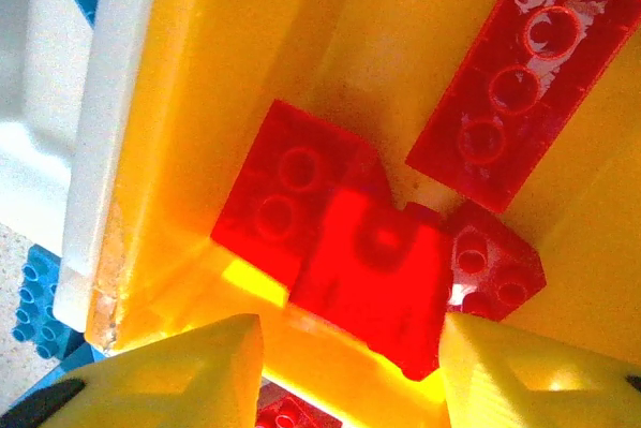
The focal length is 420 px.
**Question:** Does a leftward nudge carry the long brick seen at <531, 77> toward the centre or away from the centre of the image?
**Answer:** toward the centre

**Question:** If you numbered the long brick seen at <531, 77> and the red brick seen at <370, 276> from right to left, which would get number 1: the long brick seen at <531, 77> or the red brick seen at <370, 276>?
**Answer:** the long brick

